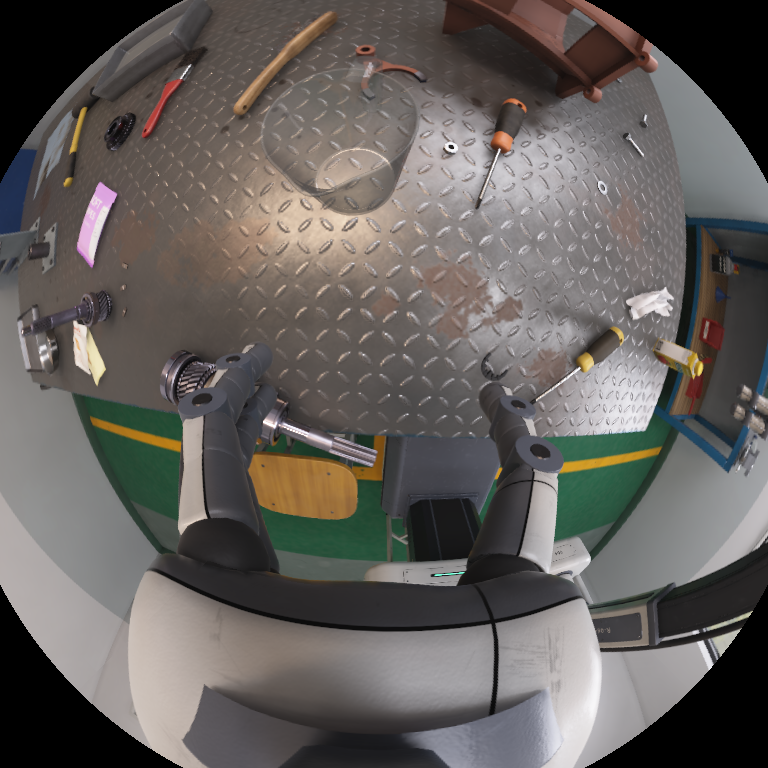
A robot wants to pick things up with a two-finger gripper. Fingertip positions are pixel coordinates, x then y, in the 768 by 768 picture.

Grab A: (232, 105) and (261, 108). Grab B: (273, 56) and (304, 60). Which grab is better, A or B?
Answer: B

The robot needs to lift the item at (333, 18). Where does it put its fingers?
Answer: [[273, 57], [304, 59]]

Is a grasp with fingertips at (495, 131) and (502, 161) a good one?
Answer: No

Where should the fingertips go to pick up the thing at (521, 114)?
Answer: [[484, 136], [514, 150]]

